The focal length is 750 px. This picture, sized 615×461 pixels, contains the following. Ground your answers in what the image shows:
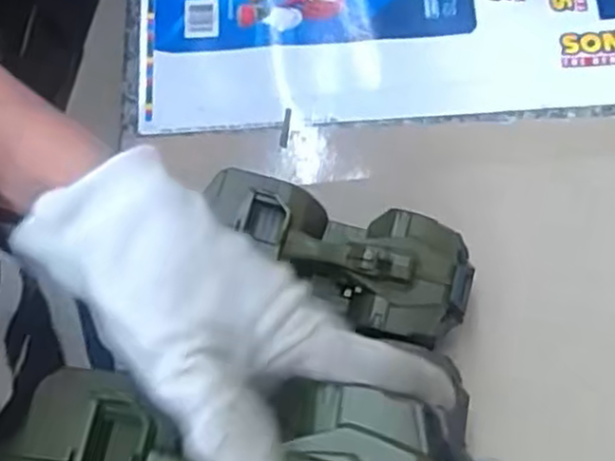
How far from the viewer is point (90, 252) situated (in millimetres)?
275

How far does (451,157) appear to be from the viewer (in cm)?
56.6

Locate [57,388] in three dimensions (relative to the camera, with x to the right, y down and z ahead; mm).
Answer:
(-105, 66, 330)

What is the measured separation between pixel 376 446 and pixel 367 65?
363mm

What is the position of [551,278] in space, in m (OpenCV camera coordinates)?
(0.200, 0.038, 0.605)

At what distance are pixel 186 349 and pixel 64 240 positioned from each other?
5.9 cm

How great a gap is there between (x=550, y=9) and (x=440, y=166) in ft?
0.538

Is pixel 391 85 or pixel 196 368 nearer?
pixel 196 368

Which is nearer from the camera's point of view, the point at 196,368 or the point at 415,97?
the point at 196,368

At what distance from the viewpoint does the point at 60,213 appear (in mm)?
275

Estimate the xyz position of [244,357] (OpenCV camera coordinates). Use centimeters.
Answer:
(-2.3, 4.7, 28.7)

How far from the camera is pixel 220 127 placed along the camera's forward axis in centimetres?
57.8

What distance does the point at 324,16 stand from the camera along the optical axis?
0.597 metres

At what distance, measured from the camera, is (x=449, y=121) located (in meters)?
0.571

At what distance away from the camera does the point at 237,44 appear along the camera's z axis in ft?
1.964

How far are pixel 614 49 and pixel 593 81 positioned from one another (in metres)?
0.032

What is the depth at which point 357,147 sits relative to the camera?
0.571 metres

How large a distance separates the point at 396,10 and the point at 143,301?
0.405 m

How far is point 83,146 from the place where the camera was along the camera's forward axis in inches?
11.90

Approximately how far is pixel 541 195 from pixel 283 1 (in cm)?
25.9
